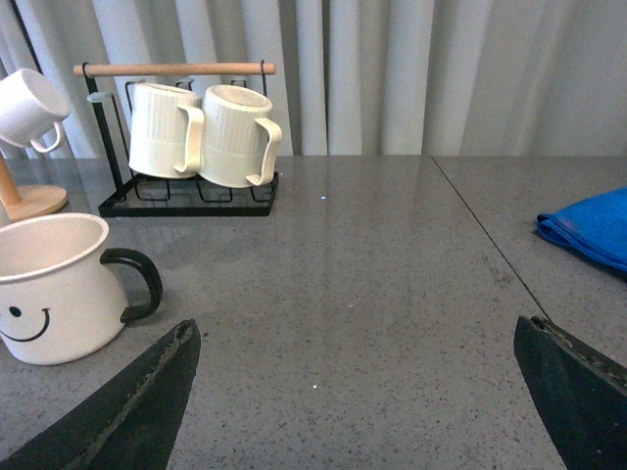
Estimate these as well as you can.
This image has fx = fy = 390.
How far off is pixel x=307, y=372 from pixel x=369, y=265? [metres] 0.154 m
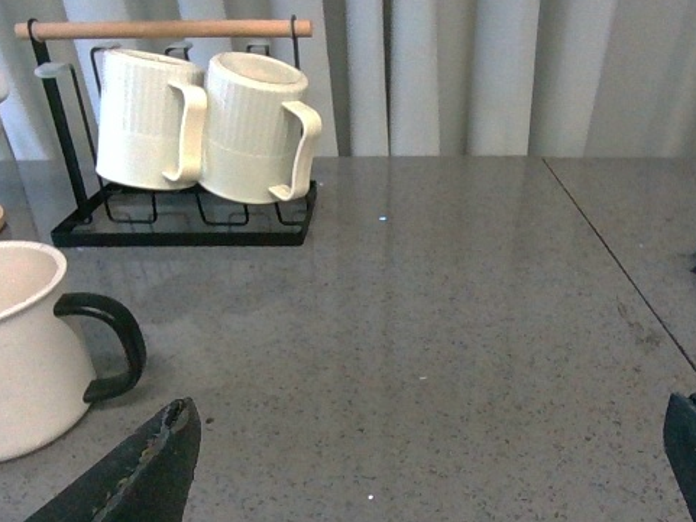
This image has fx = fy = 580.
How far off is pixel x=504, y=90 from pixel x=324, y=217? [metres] 0.294 m
